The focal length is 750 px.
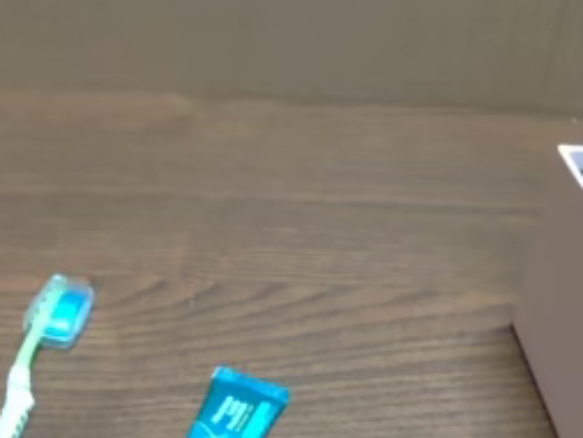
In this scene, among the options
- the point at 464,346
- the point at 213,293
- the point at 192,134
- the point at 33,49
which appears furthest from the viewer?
the point at 33,49

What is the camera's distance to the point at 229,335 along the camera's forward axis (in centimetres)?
36.7

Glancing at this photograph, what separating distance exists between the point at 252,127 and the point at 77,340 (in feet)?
0.83

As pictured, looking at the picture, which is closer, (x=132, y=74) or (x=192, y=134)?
(x=192, y=134)

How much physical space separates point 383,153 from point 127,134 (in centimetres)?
18.5

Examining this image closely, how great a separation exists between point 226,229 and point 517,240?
176 mm

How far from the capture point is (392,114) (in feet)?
1.98

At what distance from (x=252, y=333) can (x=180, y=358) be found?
37 millimetres

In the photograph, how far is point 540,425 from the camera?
32.5cm

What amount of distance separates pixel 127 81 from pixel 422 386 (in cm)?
37.8

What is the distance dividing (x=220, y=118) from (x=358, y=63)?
0.397 ft

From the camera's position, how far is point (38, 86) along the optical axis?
2.000 feet

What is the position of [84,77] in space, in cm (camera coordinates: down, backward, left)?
(-11.4, -60.7, 16.6)

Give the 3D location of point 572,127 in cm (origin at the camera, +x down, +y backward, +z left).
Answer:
(-7.5, -60.1, -23.1)

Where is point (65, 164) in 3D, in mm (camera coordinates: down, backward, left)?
(-36, -504, 149)

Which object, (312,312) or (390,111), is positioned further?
(390,111)

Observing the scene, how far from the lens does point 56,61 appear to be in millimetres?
600

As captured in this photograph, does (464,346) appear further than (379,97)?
No

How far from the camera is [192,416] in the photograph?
32.3 centimetres

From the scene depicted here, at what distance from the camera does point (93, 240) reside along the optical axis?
429 mm

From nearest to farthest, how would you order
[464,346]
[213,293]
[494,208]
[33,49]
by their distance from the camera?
[464,346], [213,293], [494,208], [33,49]

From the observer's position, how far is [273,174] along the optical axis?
0.51 metres

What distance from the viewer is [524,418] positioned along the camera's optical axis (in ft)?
1.08
